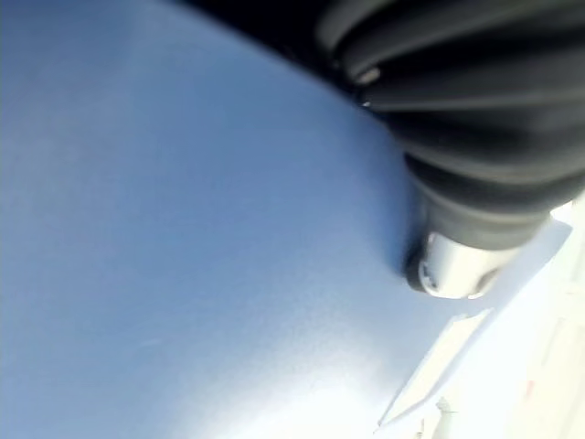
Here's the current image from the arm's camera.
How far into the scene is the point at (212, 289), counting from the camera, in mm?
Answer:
84mm.
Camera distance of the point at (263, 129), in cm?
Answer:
7.6cm.
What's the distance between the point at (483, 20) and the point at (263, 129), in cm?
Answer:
5.2cm.
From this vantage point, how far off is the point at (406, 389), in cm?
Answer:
17.1cm.
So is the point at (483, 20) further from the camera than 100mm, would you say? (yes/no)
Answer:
No.
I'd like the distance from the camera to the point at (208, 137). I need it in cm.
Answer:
7.0cm.
